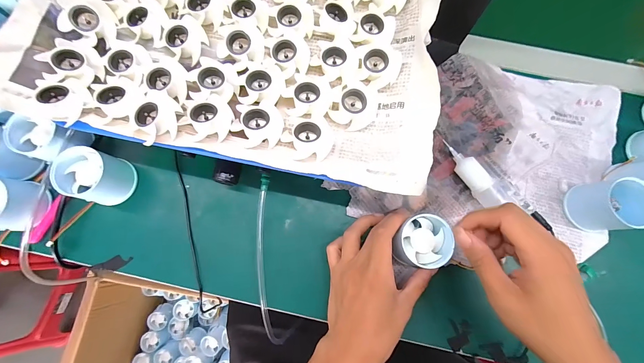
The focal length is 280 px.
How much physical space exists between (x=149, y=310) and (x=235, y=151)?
77.2cm

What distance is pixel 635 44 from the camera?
1.04 metres

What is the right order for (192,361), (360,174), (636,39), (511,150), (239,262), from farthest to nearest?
1. (636,39)
2. (192,361)
3. (511,150)
4. (239,262)
5. (360,174)

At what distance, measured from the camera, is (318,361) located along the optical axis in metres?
0.27

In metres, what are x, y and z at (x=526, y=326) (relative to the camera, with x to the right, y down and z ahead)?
(0.150, 0.106, 0.203)

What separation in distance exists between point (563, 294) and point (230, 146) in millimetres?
274

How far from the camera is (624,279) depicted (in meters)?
0.31

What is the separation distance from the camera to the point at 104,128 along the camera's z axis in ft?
0.78

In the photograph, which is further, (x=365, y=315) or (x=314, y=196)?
(x=314, y=196)

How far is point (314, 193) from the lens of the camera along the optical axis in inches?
12.70

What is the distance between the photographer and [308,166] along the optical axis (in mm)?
230

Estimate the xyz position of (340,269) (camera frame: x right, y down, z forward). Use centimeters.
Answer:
(1.9, 9.0, 28.2)

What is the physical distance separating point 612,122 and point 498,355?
12.22 inches

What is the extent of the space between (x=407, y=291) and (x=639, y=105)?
394 millimetres

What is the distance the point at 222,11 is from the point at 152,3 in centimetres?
6.3

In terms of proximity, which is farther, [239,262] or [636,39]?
[636,39]

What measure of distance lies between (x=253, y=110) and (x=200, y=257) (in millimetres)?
179

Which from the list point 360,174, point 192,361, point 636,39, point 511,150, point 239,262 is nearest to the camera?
point 360,174

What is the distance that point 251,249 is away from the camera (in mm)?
307

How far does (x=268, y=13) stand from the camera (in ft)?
0.87

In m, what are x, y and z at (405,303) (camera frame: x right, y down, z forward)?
(0.080, 0.117, 0.267)

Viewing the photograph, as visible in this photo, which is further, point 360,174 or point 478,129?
point 478,129

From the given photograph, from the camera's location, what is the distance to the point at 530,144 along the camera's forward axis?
0.34 meters
